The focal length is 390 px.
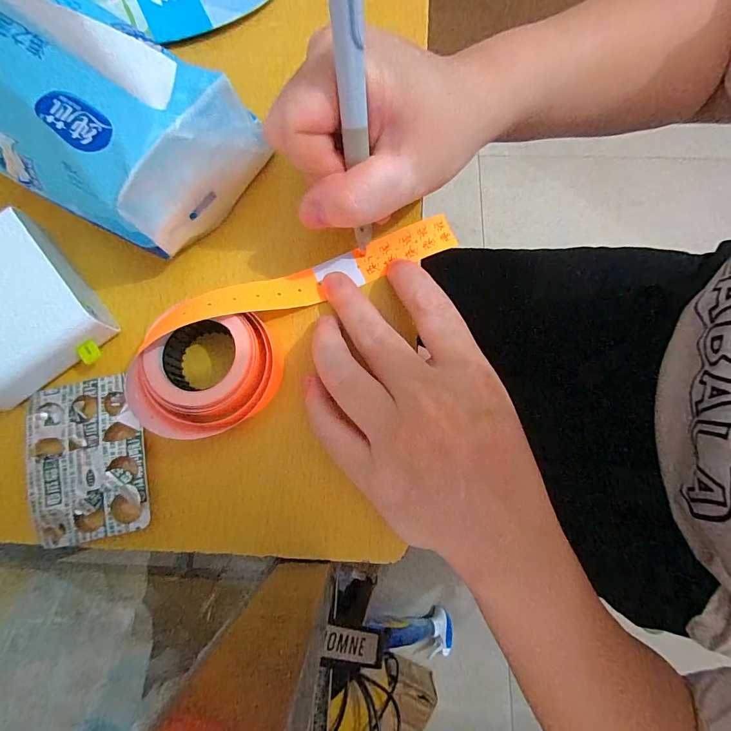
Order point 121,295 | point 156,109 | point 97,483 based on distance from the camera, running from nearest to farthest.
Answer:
point 156,109 → point 97,483 → point 121,295

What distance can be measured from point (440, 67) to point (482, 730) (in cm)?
112.9

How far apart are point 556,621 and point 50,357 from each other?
0.28 meters

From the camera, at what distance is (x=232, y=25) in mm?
243

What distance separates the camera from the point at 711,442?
0.23m

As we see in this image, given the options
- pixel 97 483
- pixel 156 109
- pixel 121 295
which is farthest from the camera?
pixel 121 295

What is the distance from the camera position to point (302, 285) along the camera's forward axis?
21.3 centimetres

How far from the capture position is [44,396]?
198 mm

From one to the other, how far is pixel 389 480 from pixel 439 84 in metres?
0.17

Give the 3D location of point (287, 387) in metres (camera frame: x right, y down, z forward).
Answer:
(-0.041, 0.011, 0.204)

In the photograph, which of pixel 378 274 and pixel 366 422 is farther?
pixel 378 274

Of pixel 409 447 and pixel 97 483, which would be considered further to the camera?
pixel 97 483

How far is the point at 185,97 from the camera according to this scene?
0.17m

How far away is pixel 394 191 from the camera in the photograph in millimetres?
172

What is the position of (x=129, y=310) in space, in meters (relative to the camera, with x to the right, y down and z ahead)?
(-0.129, -0.030, 0.212)

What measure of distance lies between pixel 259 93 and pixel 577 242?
1.05 metres

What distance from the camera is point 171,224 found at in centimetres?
18.7

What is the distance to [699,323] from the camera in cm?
27.5

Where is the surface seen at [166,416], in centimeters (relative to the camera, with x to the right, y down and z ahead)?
(-9.1, 2.4, 17.8)

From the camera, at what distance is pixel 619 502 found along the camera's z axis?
0.40 metres

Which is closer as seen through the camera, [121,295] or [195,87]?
[195,87]

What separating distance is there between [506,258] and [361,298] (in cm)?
33.8

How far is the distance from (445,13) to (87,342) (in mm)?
1141
